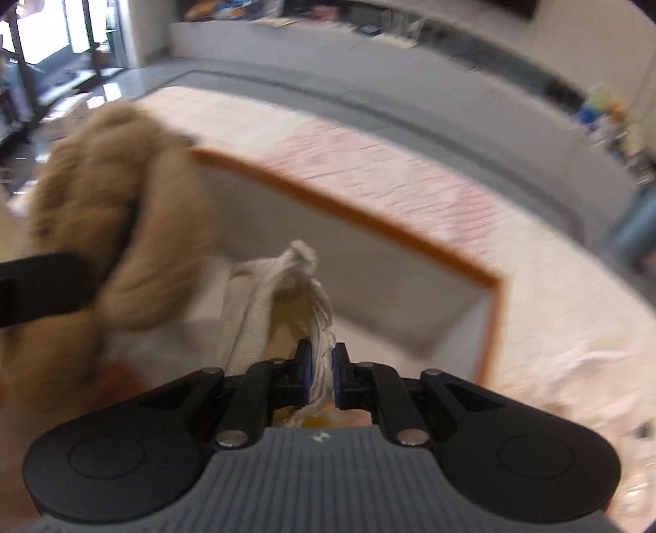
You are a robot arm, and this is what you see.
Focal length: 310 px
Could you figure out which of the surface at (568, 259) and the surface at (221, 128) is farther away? surface at (221, 128)
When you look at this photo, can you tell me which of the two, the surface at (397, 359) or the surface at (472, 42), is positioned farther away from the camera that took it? surface at (472, 42)
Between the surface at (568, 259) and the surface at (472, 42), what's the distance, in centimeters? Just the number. 151.2
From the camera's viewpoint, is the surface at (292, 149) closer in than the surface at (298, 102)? yes
